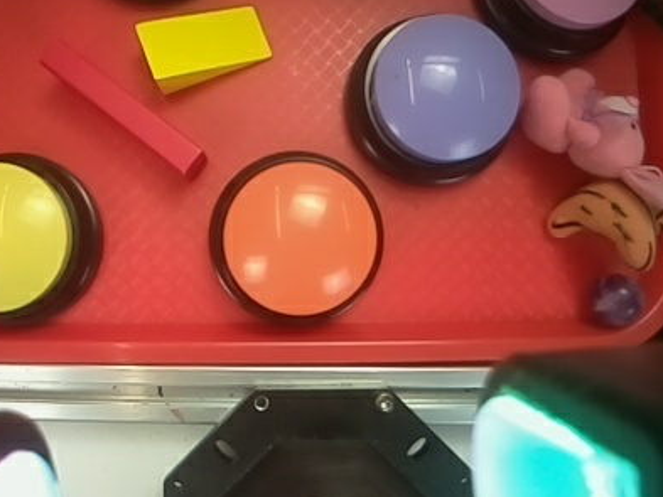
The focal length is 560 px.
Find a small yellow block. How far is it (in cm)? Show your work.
Pixel: (189, 51)
Opposite edges: (148, 60), (259, 21)
Apparent span = √((259 - 148)² + (60 - 21)²) = 118 px
Actual span ≈ 6.1 cm
Depth = focal length · actual span / apparent span = 560 · 6.1 / 118 = 28.9 cm
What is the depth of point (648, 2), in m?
0.281
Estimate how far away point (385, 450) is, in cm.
26.6
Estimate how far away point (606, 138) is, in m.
0.255
